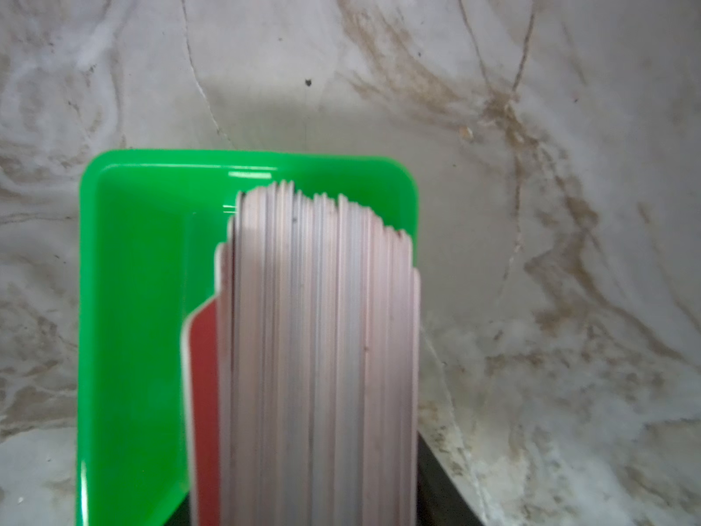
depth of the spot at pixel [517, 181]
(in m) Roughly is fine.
0.12m.
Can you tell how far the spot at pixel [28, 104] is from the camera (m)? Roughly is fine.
0.12m.
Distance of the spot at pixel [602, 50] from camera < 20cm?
Yep.
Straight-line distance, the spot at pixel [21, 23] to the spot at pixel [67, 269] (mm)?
108mm.
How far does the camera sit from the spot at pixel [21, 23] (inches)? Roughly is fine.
5in.
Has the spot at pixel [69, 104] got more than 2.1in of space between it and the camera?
Yep.
